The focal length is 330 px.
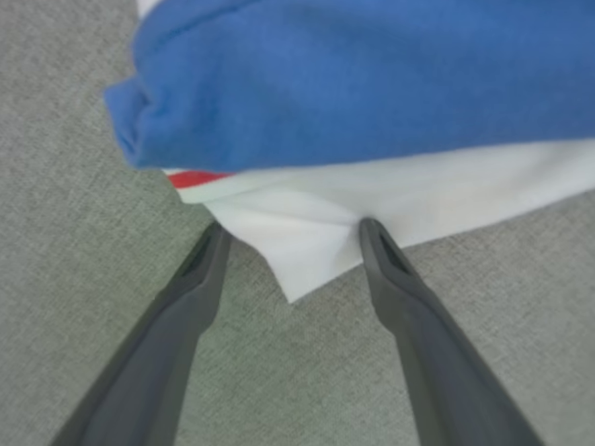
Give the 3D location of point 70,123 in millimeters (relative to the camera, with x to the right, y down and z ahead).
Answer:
(-51, -22, 69)

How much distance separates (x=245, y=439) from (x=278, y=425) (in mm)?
12

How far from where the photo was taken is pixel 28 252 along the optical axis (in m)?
0.079

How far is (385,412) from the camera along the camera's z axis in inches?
4.03

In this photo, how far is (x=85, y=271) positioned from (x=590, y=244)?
13.6 cm

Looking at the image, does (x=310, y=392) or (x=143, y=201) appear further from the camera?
(x=310, y=392)

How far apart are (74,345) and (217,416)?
46 millimetres

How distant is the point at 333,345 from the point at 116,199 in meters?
0.069

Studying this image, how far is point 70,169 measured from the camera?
7.2 cm

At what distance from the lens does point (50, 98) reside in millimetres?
67

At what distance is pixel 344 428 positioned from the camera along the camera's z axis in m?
0.103

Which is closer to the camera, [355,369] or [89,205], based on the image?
[89,205]

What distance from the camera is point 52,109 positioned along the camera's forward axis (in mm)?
68

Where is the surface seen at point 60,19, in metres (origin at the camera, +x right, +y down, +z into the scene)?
(-0.049, -0.043, 0.062)

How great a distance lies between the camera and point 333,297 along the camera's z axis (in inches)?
3.78

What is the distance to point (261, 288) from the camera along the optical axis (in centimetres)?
9.2

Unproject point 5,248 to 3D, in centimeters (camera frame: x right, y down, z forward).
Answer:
(-7.5, 0.7, 7.8)

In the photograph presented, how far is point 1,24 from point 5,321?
0.250 ft

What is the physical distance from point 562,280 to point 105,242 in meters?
0.122

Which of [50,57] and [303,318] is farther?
[303,318]

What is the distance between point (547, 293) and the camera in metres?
0.093
